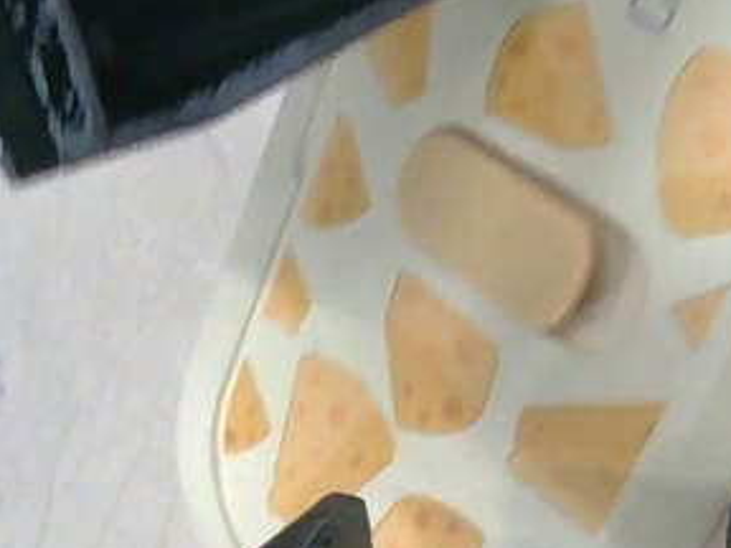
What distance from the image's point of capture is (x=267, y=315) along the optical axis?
19.7cm

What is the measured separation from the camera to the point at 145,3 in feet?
0.390

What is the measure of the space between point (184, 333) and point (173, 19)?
182mm

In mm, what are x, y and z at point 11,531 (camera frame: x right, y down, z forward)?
(-108, 81, 361)

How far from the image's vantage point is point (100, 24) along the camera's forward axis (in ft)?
0.375

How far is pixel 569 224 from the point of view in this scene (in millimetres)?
154

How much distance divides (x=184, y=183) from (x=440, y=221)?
5.39 inches

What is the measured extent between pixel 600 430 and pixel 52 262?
22.0 centimetres

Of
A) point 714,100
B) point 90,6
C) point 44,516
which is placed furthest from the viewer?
point 44,516

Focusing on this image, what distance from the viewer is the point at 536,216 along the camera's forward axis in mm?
157

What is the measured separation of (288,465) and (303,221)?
0.042m

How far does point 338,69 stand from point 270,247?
33 millimetres

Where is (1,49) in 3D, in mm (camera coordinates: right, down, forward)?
(-31, -19, 104)

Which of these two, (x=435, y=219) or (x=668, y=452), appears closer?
(x=668, y=452)

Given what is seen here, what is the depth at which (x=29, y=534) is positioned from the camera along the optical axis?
1.166 ft

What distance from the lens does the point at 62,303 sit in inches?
13.08

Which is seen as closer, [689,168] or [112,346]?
[689,168]

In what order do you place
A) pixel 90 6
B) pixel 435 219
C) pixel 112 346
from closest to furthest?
pixel 90 6, pixel 435 219, pixel 112 346

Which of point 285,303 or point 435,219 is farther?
point 285,303

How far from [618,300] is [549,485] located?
0.030 m

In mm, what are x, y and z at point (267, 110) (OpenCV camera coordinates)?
(-22, -38, 271)

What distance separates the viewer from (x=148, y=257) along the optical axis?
1.000 feet

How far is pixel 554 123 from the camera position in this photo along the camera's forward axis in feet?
0.512
